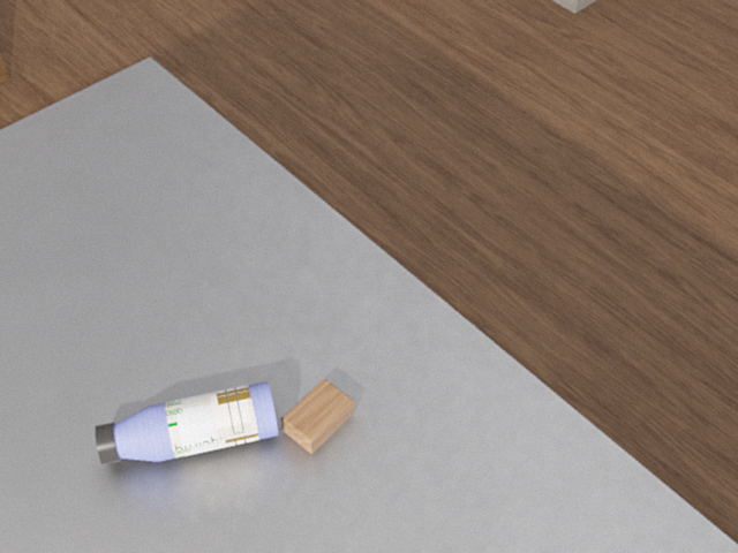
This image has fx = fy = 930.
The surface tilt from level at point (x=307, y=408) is 0 deg.
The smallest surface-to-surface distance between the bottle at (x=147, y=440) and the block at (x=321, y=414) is 0.5cm.
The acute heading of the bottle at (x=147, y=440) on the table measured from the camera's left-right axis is 15 deg.
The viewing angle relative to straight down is 39 deg.
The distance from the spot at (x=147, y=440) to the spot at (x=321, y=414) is 13.2cm.
